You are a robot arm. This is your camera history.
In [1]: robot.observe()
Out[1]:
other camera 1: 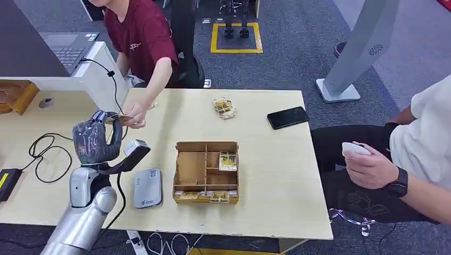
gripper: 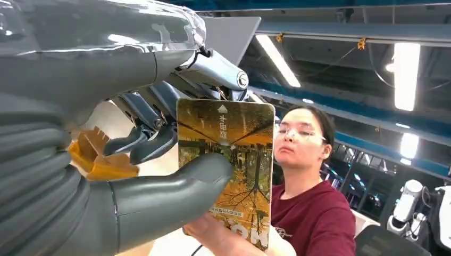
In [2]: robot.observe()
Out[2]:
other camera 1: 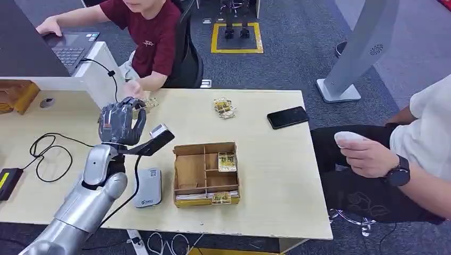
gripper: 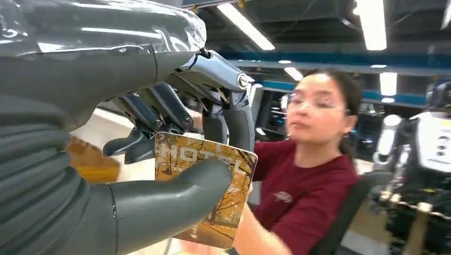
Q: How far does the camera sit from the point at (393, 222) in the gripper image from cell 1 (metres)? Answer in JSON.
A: {"estimate_m": 1.521}
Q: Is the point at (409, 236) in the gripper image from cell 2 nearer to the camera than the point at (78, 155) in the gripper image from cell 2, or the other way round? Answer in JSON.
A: {"estimate": "point at (78, 155) in the gripper image from cell 2"}
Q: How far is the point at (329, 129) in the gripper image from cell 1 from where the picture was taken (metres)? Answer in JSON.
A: {"estimate_m": 0.692}
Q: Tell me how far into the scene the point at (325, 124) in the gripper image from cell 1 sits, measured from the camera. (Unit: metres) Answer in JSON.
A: {"estimate_m": 0.692}
